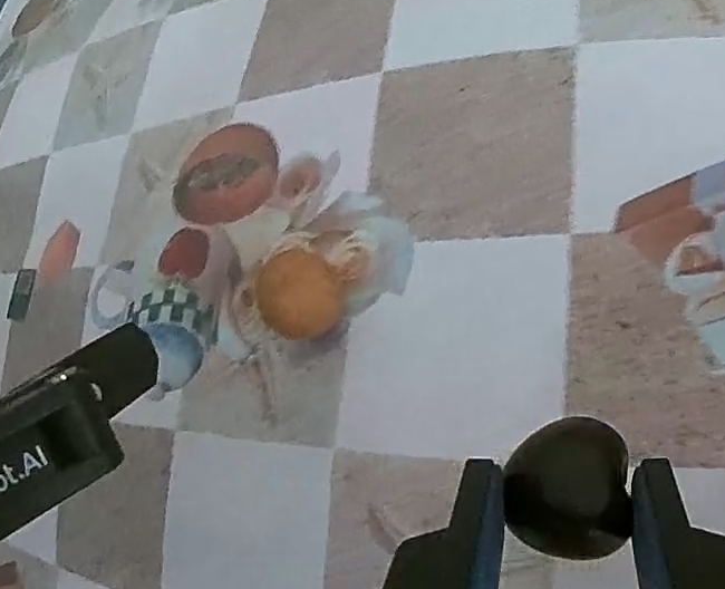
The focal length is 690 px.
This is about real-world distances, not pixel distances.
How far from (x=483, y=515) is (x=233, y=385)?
0.432 feet

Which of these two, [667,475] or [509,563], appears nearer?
[667,475]

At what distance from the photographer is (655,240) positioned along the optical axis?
0.526 feet

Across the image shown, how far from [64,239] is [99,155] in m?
0.040

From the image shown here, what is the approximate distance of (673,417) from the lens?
0.482 ft

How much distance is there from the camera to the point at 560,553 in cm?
11.2

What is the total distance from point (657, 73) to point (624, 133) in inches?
0.85

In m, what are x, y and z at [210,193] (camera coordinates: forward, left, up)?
(0.248, 0.057, 0.036)

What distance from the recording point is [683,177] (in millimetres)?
160

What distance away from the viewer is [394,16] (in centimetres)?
22.7

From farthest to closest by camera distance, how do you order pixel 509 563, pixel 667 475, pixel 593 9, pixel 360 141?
pixel 360 141 → pixel 593 9 → pixel 509 563 → pixel 667 475

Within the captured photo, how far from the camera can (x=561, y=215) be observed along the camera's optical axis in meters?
0.175

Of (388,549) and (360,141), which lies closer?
(388,549)

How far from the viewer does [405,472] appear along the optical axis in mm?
178

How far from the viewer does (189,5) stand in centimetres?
29.8

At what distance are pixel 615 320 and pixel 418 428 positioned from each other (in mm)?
59

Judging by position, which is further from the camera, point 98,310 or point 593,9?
point 98,310

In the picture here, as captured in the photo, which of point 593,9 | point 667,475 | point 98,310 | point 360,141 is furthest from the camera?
point 98,310

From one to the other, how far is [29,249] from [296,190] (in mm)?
165

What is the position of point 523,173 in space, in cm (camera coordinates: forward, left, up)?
(18.4, -4.4, 3.4)

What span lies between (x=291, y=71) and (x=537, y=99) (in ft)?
0.324

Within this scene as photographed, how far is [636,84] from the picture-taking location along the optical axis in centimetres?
17.4

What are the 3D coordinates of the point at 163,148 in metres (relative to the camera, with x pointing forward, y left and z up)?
(0.271, 0.085, 0.058)
